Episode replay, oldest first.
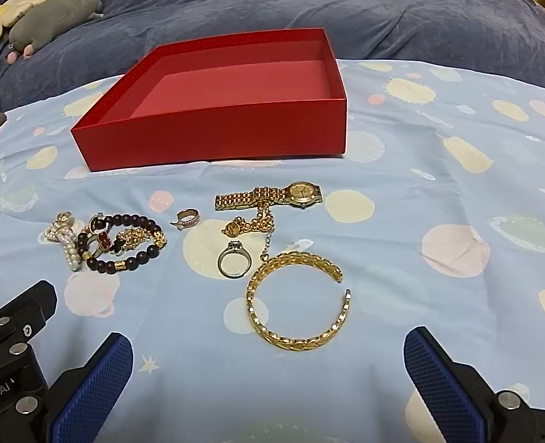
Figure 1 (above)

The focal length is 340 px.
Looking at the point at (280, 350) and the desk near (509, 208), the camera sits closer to the point at (280, 350).
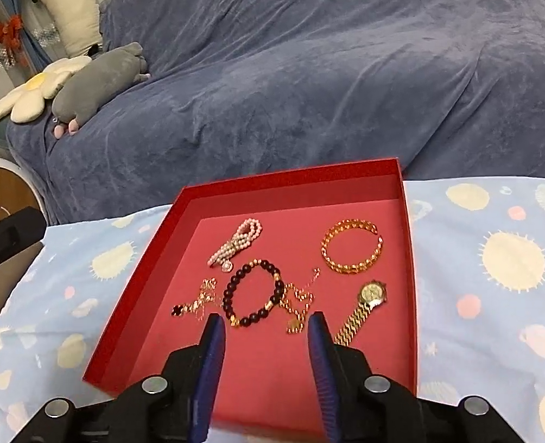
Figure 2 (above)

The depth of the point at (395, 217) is 30.6 cm.
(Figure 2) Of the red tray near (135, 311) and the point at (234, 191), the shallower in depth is the red tray near (135, 311).
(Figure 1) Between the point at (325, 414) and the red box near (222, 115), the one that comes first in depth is the point at (325, 414).
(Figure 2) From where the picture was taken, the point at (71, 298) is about 36.7 cm away.
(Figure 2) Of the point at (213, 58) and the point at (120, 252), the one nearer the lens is the point at (120, 252).
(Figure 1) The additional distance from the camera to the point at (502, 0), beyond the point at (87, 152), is 53.2 cm.
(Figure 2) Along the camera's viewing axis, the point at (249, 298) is 29.4 cm out.
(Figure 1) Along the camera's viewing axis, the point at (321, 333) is 16.5 cm out.
